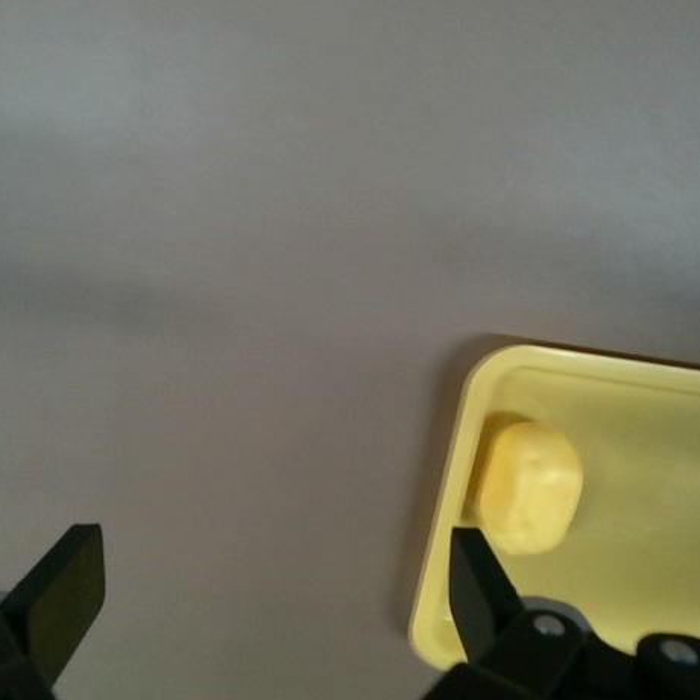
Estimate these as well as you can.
For the fingertips to be even with the tray at pixel column 674, row 474, the arm must advance 0.243 m.
Horizontally, the tray at pixel column 674, row 474 is offset from the gripper to the right.
